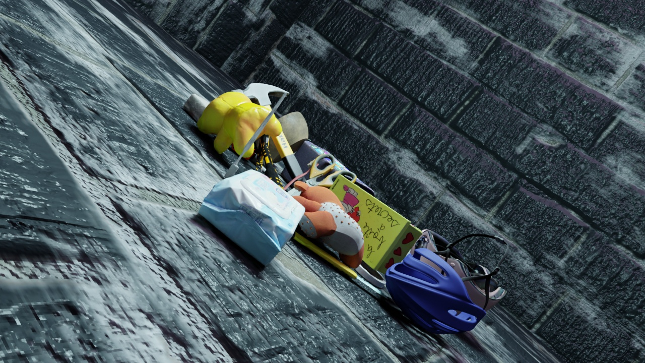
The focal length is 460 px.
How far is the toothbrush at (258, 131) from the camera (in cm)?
78.1
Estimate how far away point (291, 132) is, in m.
1.20
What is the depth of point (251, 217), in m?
0.59
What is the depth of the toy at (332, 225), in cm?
85.1
